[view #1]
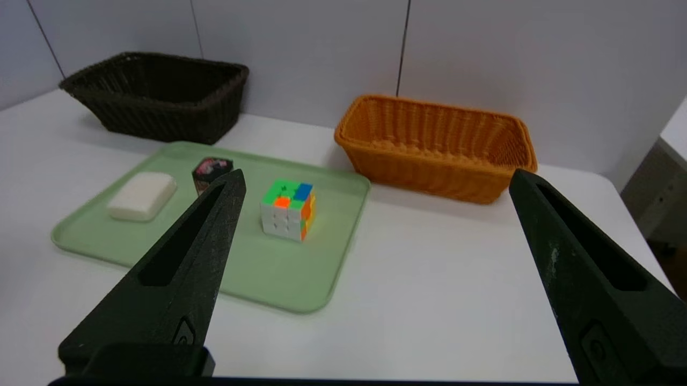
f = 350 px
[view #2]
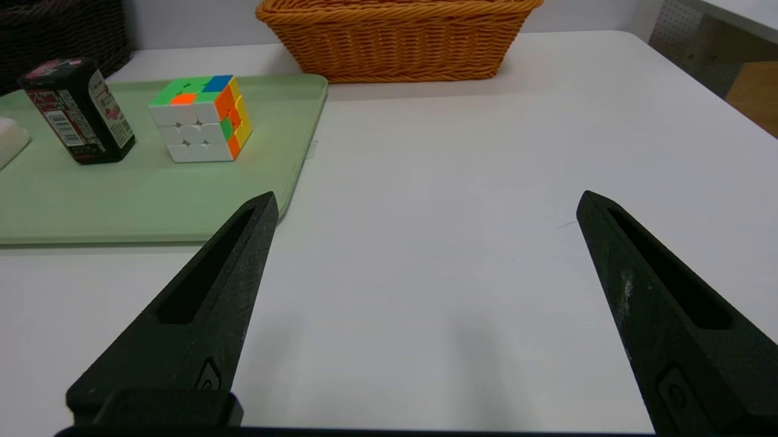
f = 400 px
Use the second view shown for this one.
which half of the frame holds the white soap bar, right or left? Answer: Left
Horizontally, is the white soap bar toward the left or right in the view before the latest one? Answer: Left
